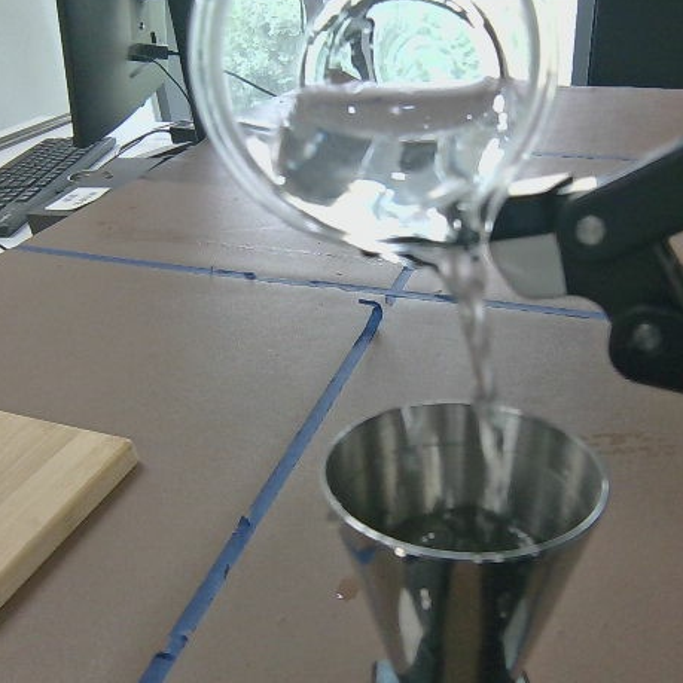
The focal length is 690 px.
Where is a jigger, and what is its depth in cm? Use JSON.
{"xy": [463, 527], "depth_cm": 15.0}
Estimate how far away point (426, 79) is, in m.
0.11
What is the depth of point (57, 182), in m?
1.11
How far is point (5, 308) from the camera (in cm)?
58.5
